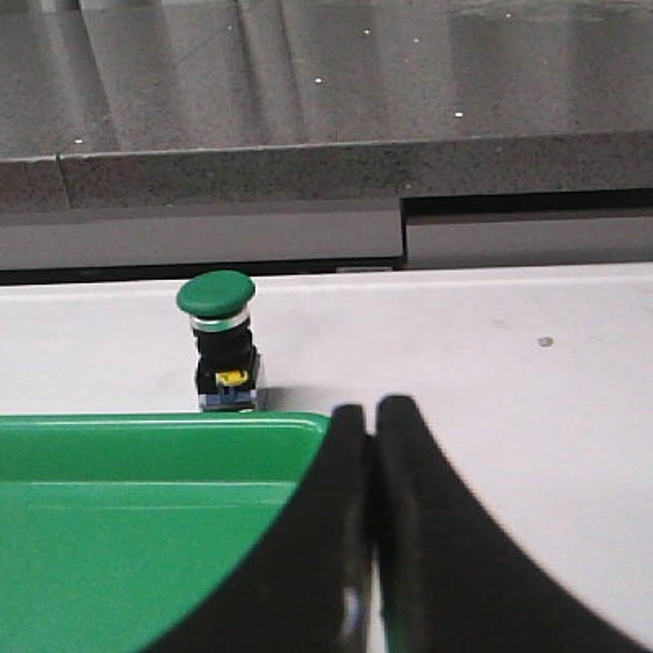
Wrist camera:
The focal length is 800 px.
How far must the end effector move forward until its tips are level with the green button? Use a full sentence.
Moving straight along its axis, the tool tip reaches the level of the green button after 25.8 cm.
Which way should the end effector shift to line up with the green button, left or right? Tell me briefly.
The green button is positioned to the gripper's left.
